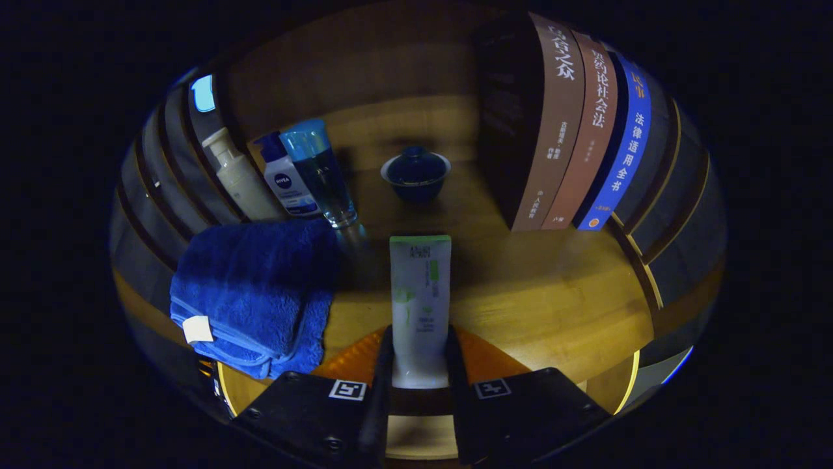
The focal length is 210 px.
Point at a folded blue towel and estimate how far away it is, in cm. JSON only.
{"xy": [254, 293], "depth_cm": 11.5}
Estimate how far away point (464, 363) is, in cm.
8.6
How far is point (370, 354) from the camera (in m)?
0.10
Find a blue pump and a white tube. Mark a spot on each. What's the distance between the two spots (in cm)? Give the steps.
Blue pump: at (286, 179), depth ≈ 19.5 cm
White tube: at (419, 306), depth ≈ 11.3 cm
Difference across the image ≈ 19.4 cm
Depth difference = 19.5 - 11.3 = 8.2 cm
Distance = sqrt(difference across the image^2 + depth difference^2) = sqrt(19.4^2 + 8.2^2) = 21.1 cm
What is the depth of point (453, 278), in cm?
18.2
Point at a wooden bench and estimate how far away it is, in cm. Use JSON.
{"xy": [554, 293], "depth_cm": 15.9}
